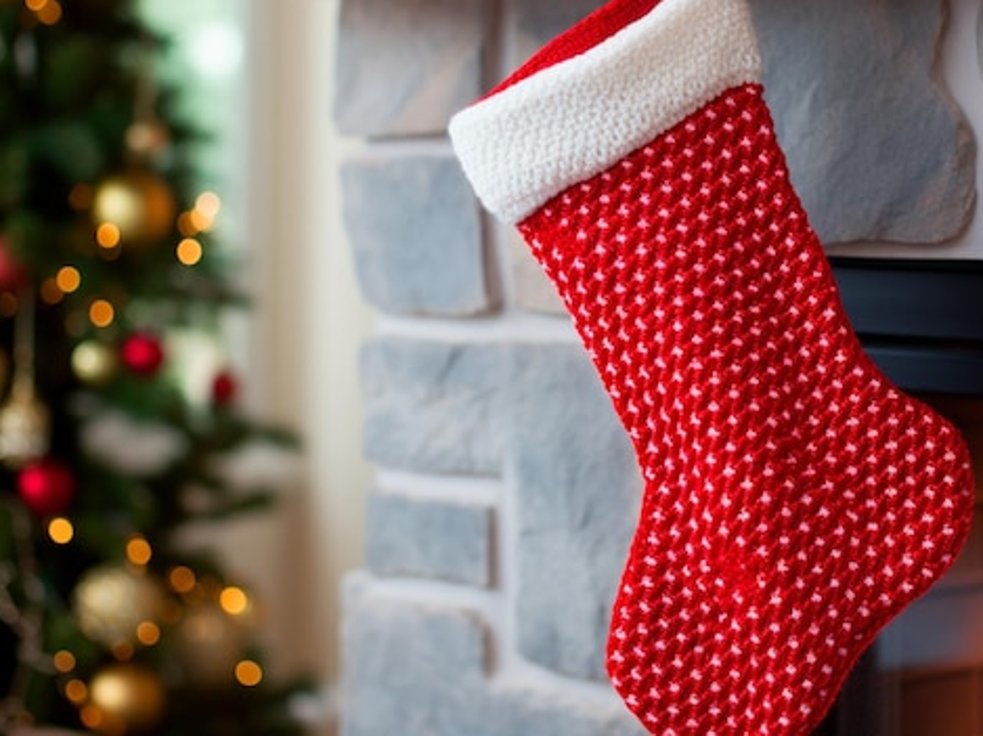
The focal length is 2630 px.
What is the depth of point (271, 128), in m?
3.123
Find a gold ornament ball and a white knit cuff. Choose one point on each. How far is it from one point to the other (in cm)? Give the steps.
Gold ornament ball: pixel (116, 602), depth ~ 241.0 cm
White knit cuff: pixel (608, 97), depth ~ 149.4 cm
Offset in the image plane ~ 60.2 cm
Depth offset = 241.0 - 149.4 = 91.6 cm
Total distance = sqrt(offset in the image plane**2 + depth offset**2) = sqrt(60.2**2 + 91.6**2) = 109.6 cm
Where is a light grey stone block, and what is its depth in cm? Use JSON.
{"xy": [569, 508], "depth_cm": 180.2}
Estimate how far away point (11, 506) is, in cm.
244.7
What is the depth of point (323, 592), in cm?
311.0
